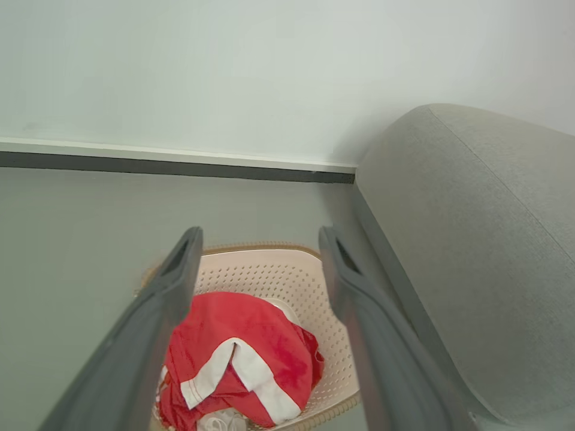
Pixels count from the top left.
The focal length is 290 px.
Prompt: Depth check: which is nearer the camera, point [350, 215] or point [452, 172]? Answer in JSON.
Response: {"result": "point [452, 172]"}

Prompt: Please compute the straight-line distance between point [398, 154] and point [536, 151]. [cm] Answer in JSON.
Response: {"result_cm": 23}

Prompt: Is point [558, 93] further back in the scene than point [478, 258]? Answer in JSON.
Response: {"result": true}

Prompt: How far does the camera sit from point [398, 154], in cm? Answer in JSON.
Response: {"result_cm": 65}

